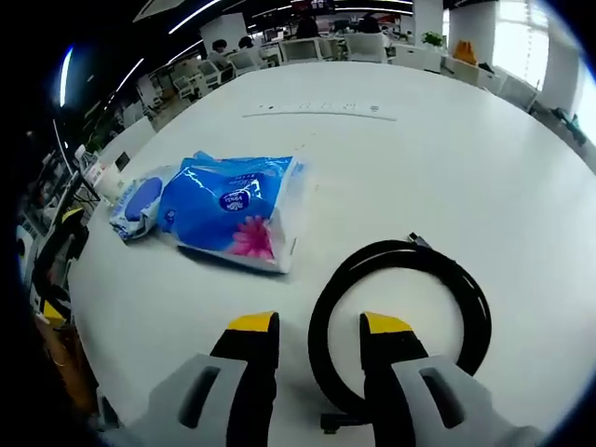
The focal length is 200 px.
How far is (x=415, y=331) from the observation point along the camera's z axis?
109 mm

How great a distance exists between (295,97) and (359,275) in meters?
0.394

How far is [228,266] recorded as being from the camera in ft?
0.512

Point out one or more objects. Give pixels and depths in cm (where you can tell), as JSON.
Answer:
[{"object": "blue tissue pack", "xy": [233, 209], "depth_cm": 12.8}, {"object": "coiled black cable", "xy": [476, 318]}]

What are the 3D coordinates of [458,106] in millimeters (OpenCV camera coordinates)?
(334, -279, 301)

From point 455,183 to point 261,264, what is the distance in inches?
8.39

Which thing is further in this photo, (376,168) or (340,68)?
(340,68)

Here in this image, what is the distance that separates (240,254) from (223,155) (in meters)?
0.194

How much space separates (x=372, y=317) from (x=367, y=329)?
11 mm

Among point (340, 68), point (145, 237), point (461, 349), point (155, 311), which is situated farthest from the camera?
point (340, 68)

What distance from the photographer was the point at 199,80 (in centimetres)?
226.5

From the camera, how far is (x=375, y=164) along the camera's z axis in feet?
0.667

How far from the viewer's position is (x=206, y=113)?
0.437 metres

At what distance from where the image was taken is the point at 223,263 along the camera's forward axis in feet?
0.521

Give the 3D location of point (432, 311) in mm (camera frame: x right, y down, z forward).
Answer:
(85, 61, 114)

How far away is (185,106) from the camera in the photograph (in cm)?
305.1

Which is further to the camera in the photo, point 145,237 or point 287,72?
point 287,72

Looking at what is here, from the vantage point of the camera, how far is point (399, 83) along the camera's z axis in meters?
0.388
